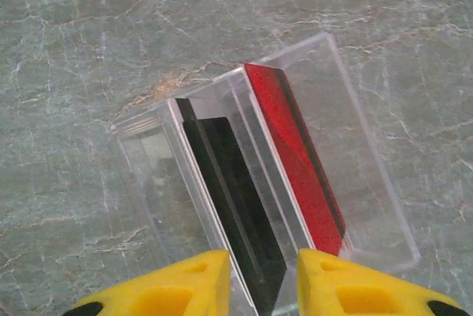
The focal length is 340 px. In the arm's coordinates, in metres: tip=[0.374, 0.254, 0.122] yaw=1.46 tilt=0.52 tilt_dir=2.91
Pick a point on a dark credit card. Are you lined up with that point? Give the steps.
Dark credit card: pixel (237, 200)
Where the gripper would land: (254, 220)
Error right in the picture: about -0.007 m
Error up in the picture: about 0.010 m
Picture right, in the arm's axes = (cos(yaw), sin(yaw)) = (cos(1.46), sin(1.46)) = (0.111, 0.994)
Picture up, in the arm's axes = (-sin(yaw), cos(yaw)) = (-0.994, 0.111)
Move = error right * picture right + error up * picture up = -0.007 * (0.111, 0.994) + 0.010 * (-0.994, 0.111) = (-0.011, -0.006) m
Target = tip + move = (0.374, 0.254) + (-0.011, -0.006) = (0.363, 0.248) m
Distance to move = sqrt((-0.011)^2 + (-0.006)^2) = 0.013 m
Lined up (within 0.02 m)? 0.013 < 0.02, so yes
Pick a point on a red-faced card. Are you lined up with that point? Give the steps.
Red-faced card: pixel (294, 156)
Where the gripper would land: (254, 220)
Error right in the picture: about 0.015 m
Error up in the picture: about 0.030 m
Picture right, in the arm's axes = (cos(yaw), sin(yaw)) = (cos(1.46), sin(1.46)) = (0.111, 0.994)
Picture up, in the arm's axes = (-sin(yaw), cos(yaw)) = (-0.994, 0.111)
Move = error right * picture right + error up * picture up = 0.015 * (0.111, 0.994) + 0.030 * (-0.994, 0.111) = (-0.028, 0.018) m
Target = tip + move = (0.374, 0.254) + (-0.028, 0.018) = (0.346, 0.272) m
Distance to move = sqrt((-0.028)^2 + 0.018^2) = 0.033 m
Lined up (within 0.02 m)? 0.033 >= 0.02, so no
